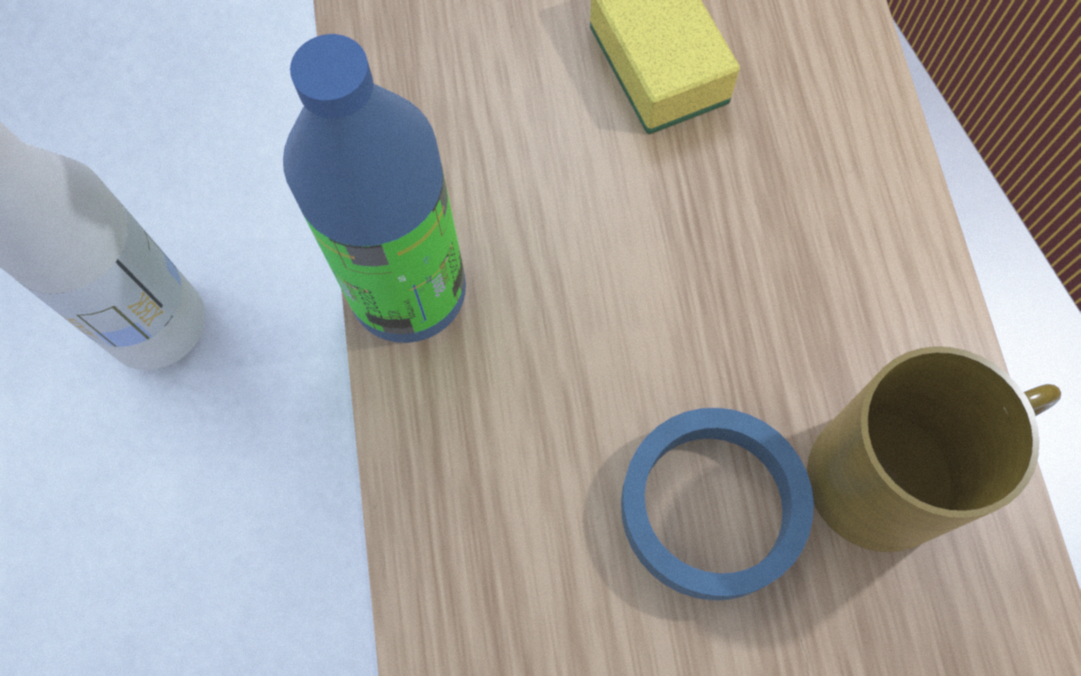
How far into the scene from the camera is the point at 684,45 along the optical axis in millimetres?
606

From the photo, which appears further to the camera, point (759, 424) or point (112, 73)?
point (112, 73)

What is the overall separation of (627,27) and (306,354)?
27.2 centimetres

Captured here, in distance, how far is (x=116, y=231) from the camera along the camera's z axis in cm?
47.7

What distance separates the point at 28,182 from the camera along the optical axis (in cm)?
42.6

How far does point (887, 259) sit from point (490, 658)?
32.1 centimetres

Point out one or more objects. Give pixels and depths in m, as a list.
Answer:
- bottle (373, 193): 0.433 m

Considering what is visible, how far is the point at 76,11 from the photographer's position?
671mm

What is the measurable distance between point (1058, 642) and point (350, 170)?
0.425 m

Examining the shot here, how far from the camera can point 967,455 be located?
20.71 inches

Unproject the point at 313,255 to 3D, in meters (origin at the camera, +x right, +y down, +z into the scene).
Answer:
(-0.135, -0.049, 0.608)

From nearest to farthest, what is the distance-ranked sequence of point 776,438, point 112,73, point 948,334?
point 776,438
point 948,334
point 112,73

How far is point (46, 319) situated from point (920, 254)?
0.514m

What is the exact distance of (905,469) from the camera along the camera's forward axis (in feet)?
1.813

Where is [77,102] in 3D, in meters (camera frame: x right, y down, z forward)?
(-0.294, -0.149, 0.647)

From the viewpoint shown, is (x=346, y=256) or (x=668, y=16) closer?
(x=346, y=256)

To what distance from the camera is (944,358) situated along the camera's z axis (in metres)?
0.476

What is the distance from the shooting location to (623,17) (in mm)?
614
